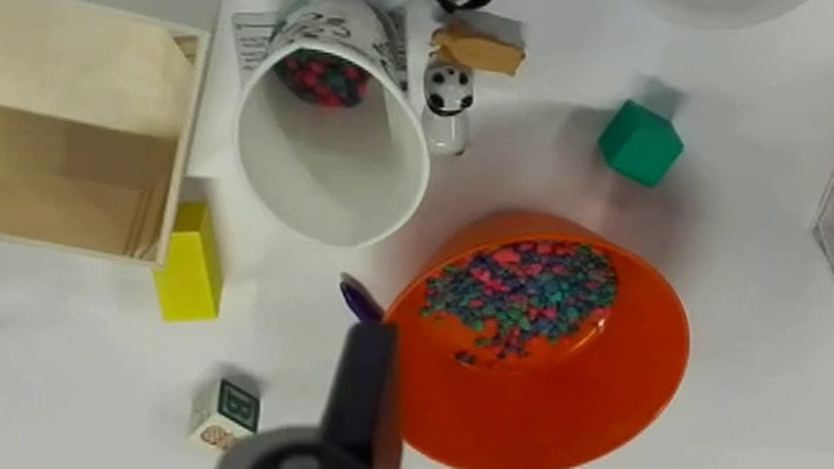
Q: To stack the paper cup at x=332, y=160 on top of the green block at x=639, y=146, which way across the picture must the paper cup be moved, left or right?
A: right
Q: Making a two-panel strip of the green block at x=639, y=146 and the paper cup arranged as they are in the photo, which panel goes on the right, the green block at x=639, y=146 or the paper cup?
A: the green block
